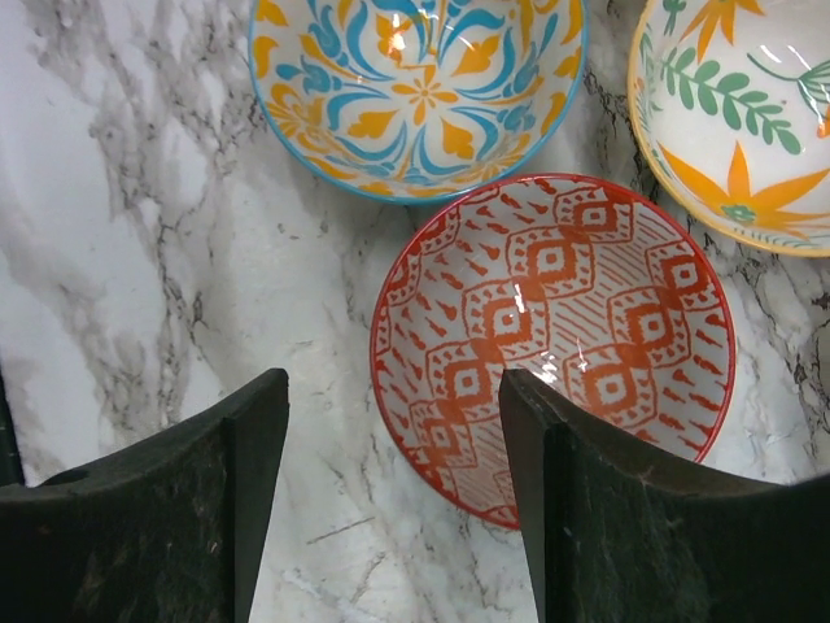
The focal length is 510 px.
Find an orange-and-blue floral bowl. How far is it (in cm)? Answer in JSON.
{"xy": [407, 100], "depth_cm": 22.4}
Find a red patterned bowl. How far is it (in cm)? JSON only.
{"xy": [563, 278], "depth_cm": 20.7}
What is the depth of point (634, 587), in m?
0.066
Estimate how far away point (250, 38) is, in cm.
18.3
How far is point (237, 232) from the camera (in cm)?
23.6
